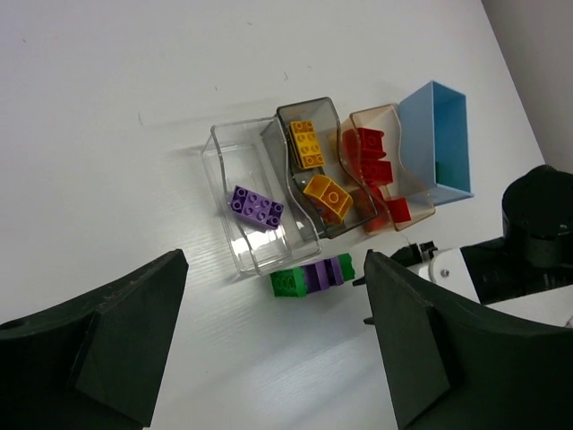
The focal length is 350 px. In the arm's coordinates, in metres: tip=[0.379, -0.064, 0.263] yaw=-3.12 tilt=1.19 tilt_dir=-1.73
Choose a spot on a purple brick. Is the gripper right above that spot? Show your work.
Purple brick: pixel (255, 210)
Going straight down, the gripper lands at: (185, 294)
Gap right in the picture ≈ 0.069 m
Gap up in the picture ≈ 0.095 m
Picture right, in the arm's axes = (cos(yaw), sin(yaw)) = (cos(-3.12), sin(-3.12)) = (-1.000, -0.022)
Picture up, in the arm's axes = (-sin(yaw), cos(yaw)) = (0.022, -1.000)
Move = gap right · picture right + gap up · picture up = 0.069 · (-1.000, -0.022) + 0.095 · (0.022, -1.000) = (-0.067, -0.097) m
Goal = tip + move = (0.379, -0.064) + (-0.067, -0.097) = (0.312, -0.161) m
Length of the move = √((-0.067)² + (-0.097)²) = 0.118 m
Lined up (within 0.02 m)? 0.118 ≥ 0.02, so no
